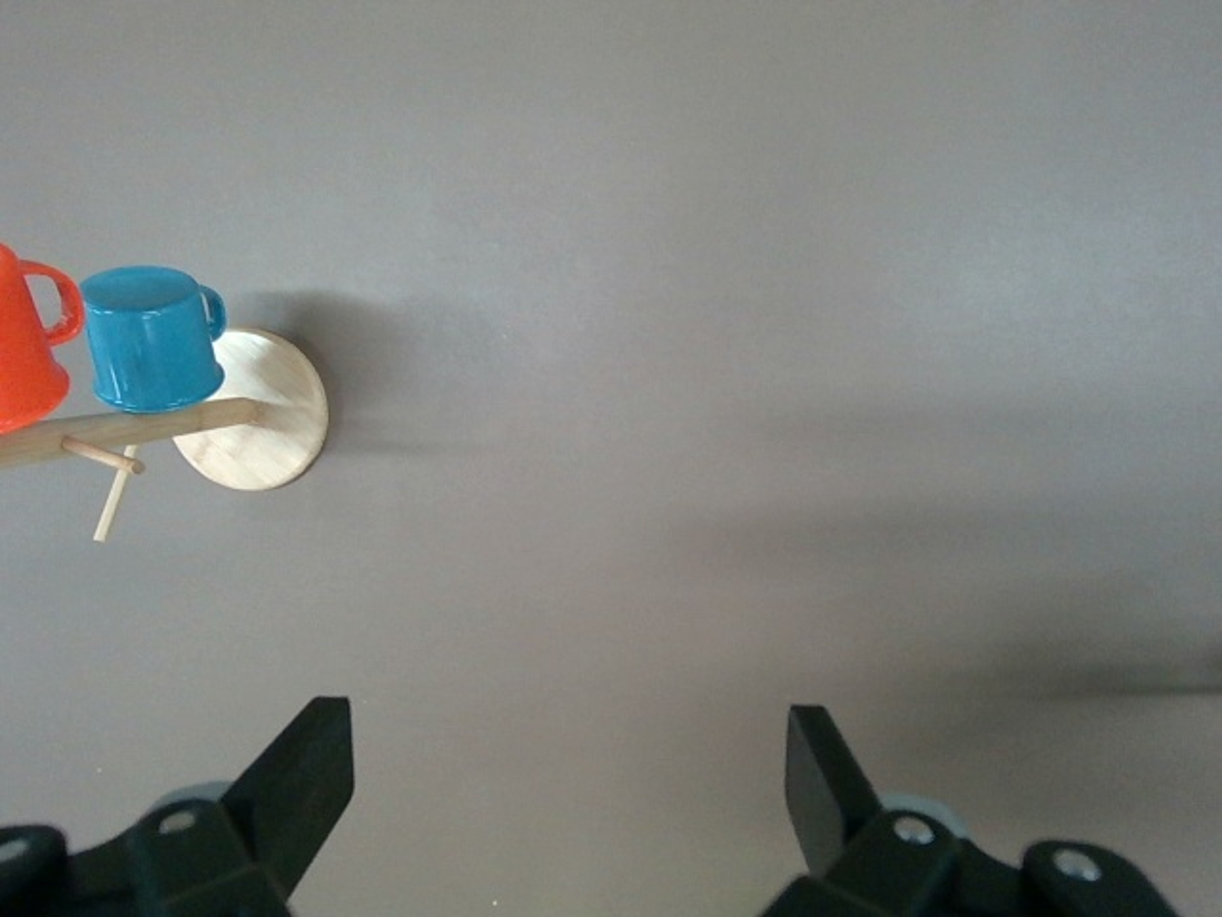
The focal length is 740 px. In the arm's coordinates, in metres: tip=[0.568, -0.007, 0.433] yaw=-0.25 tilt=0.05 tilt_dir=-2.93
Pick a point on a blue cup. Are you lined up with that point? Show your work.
Blue cup: at (155, 323)
Going straight down, the gripper lands at: (627, 486)
Offset right in the picture ≈ -0.274 m
Offset up in the picture ≈ 0.121 m
Picture right, in the arm's axes = (cos(yaw), sin(yaw)) = (cos(-0.25), sin(-0.25)) = (0.969, -0.247)
Picture up, in the arm's axes = (-sin(yaw), cos(yaw)) = (0.247, 0.969)
Move = offset right · picture right + offset up · picture up = -0.274 · (0.969, -0.247) + 0.121 · (0.247, 0.969) = (-0.236, 0.185) m
New position = tip + move = (0.568, -0.007) + (-0.236, 0.185) = (0.332, 0.178) m
Distance to move = √((-0.236)² + 0.185²) = 0.300 m
Lined up (within 0.02 m)? 0.300 ≥ 0.02, so no
